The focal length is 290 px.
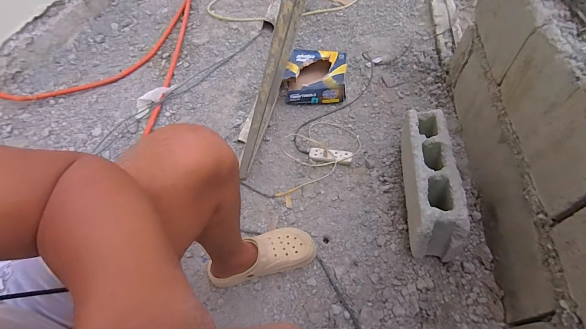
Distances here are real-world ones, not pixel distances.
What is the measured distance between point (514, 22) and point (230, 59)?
1.142 metres

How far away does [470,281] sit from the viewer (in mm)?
739

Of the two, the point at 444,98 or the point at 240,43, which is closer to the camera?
the point at 444,98

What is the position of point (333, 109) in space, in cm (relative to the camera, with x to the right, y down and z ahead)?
(16.6, -22.6, 120.5)

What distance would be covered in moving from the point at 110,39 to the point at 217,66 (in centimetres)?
83.7

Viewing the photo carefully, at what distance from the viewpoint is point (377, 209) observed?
898 millimetres

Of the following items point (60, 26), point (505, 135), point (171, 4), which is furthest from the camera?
point (171, 4)

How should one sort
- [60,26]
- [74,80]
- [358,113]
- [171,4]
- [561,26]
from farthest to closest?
[171,4], [60,26], [74,80], [358,113], [561,26]

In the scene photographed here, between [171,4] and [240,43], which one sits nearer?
[240,43]

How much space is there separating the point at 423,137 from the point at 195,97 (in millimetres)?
959

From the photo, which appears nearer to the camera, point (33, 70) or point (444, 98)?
point (444, 98)

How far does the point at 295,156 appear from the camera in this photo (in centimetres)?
105.9

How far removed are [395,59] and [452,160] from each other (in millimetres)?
850

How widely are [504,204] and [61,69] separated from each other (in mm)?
2024

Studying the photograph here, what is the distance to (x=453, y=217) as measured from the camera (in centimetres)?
63.5

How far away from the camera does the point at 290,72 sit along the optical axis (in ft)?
4.308

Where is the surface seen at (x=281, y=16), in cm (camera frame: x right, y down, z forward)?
(-2.1, -27.5, 54.3)

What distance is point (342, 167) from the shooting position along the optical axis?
1021 mm

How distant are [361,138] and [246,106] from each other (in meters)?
0.497

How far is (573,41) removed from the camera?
0.608 metres

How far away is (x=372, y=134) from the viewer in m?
1.101

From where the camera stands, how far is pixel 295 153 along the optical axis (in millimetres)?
1069

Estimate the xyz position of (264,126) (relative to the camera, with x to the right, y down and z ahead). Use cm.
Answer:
(-11.3, -15.1, 115.4)
